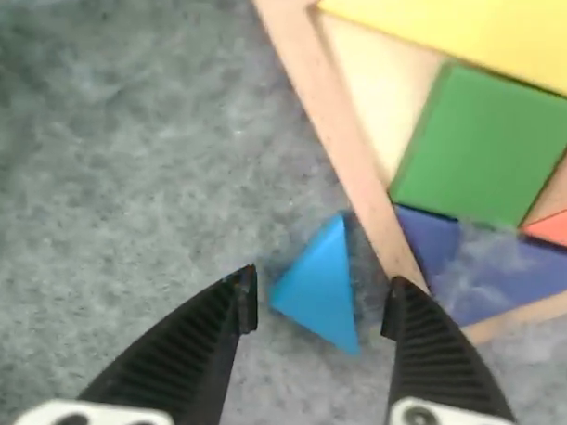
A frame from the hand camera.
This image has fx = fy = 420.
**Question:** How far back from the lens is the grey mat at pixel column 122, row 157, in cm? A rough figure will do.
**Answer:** 11

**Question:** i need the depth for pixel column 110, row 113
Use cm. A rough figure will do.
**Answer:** 11

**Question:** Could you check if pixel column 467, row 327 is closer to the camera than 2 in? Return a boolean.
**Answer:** False

